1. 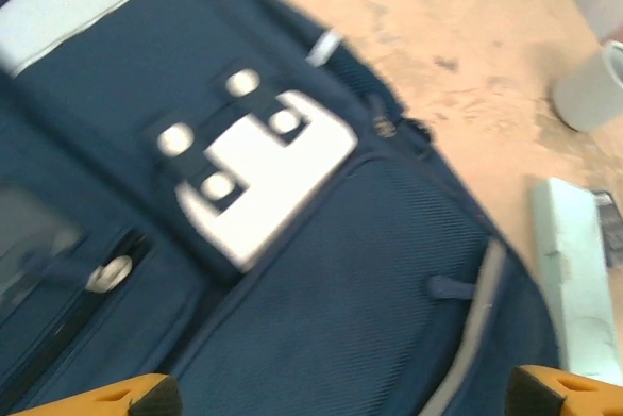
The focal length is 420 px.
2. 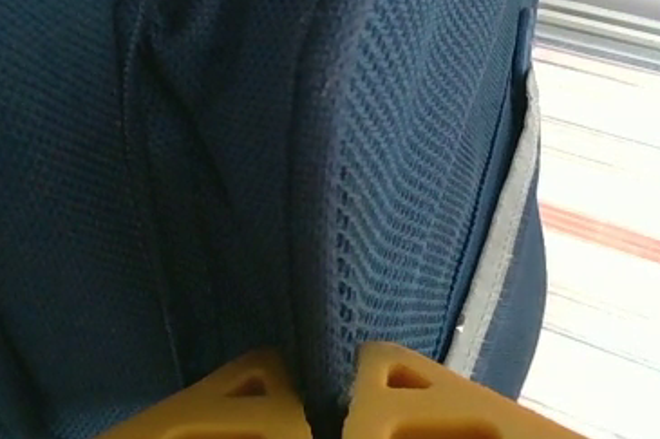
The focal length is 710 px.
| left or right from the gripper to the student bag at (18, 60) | Left |
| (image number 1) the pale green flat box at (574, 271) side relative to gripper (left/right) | Right |
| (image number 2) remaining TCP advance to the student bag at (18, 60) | 0.3 in |
